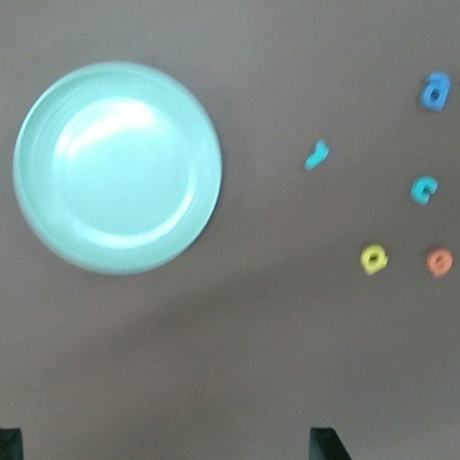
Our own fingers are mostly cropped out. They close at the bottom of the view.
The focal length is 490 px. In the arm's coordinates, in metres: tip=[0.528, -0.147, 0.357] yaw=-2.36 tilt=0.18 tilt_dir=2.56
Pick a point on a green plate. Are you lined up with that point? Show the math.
Green plate: at (117, 168)
Where the gripper would land: (174, 229)
Gap right in the image ≈ -0.055 m
Gap up in the image ≈ 0.063 m
Image right, in the arm's axes = (cos(yaw), sin(yaw)) = (cos(-2.36), sin(-2.36)) = (-0.710, -0.704)
Image up, in the arm's axes = (-sin(yaw), cos(yaw)) = (0.704, -0.710)
Move = gap right × image right + gap up × image up = -0.055 × (-0.710, -0.704) + 0.063 × (0.704, -0.710) = (0.083, -0.006) m
Target = tip + move = (0.528, -0.147) + (0.083, -0.006) = (0.611, -0.153) m
Distance to move = √(0.083² + (-0.006)²) = 0.083 m
Lined up (within 0.02 m)? 0.083 ≥ 0.02, so no
